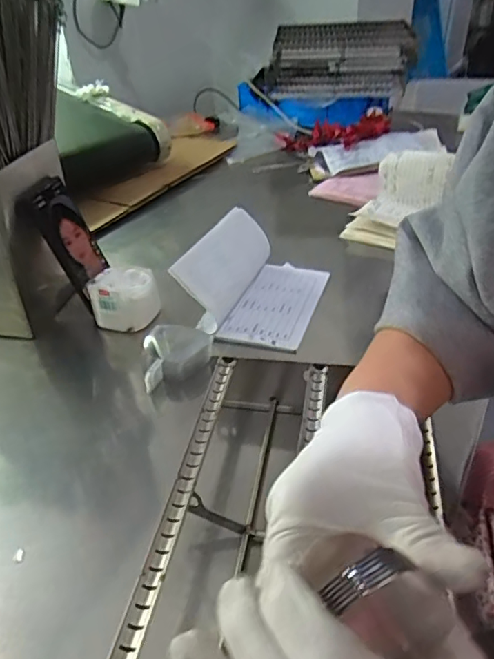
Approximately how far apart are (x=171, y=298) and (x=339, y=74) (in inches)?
32.15

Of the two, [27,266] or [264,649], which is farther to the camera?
[27,266]

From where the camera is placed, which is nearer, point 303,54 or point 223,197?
point 223,197

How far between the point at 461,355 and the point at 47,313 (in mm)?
542

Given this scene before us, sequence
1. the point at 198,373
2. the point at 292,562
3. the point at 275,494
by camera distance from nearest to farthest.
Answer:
the point at 292,562, the point at 275,494, the point at 198,373

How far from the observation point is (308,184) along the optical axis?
110.3cm

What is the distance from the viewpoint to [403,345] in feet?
1.127

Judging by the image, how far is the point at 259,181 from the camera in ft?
3.674

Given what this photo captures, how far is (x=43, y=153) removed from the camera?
643mm

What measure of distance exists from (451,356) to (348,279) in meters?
1.256

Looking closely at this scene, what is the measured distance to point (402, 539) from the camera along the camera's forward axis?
0.224 m

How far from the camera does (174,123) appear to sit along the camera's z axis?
1334mm

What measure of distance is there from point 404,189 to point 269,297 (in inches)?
13.68

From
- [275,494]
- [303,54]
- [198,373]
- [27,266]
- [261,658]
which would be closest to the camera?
[261,658]

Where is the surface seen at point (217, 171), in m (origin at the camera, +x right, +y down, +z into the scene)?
(-0.062, -0.333, 1.145)

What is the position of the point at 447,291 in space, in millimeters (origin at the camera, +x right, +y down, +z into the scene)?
(135, -26, 364)

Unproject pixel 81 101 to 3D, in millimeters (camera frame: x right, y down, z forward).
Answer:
(-346, -475, 1129)

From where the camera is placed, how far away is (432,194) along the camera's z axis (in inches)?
33.70

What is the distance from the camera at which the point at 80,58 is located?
133.0 cm

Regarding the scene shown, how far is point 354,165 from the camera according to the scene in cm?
105.5

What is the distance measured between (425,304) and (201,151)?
943 mm

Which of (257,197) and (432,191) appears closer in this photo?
(432,191)

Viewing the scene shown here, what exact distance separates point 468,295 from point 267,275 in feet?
1.339
